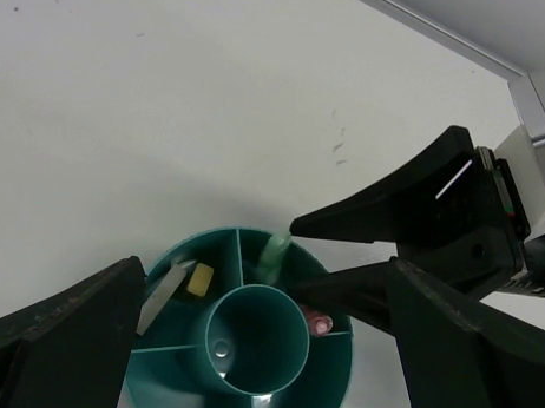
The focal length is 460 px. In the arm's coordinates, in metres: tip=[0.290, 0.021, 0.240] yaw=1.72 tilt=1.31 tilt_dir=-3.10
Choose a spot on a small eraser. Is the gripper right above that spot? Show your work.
Small eraser: at (202, 276)
Where the gripper would land: (165, 351)
Gap right in the image ≈ 0.016 m
Gap up in the image ≈ 0.048 m
Image right, in the arm's axes = (cos(yaw), sin(yaw)) = (cos(1.72), sin(1.72)) = (-0.149, 0.989)
Image up, in the arm's axes = (-sin(yaw), cos(yaw)) = (-0.989, -0.149)
Move = gap right * image right + gap up * image up = 0.016 * (-0.149, 0.989) + 0.048 * (-0.989, -0.149) = (-0.050, 0.009) m
Target = tip + move = (0.290, 0.021) + (-0.050, 0.009) = (0.240, 0.030) m
Distance to move = sqrt((-0.050)^2 + 0.009^2) = 0.051 m
Lined up (within 0.02 m)? 0.051 >= 0.02, so no
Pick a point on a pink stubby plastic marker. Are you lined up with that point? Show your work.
Pink stubby plastic marker: at (320, 323)
Where the gripper would land: (165, 351)
Gap right in the image ≈ 0.085 m
Gap up in the image ≈ 0.012 m
Image right, in the arm's axes = (cos(yaw), sin(yaw)) = (cos(1.72), sin(1.72)) = (-0.149, 0.989)
Image up, in the arm's axes = (-sin(yaw), cos(yaw)) = (-0.989, -0.149)
Move = gap right * image right + gap up * image up = 0.085 * (-0.149, 0.989) + 0.012 * (-0.989, -0.149) = (-0.025, 0.082) m
Target = tip + move = (0.290, 0.021) + (-0.025, 0.082) = (0.265, 0.103) m
Distance to move = sqrt((-0.025)^2 + 0.082^2) = 0.086 m
Lined up (within 0.02 m)? 0.086 >= 0.02, so no
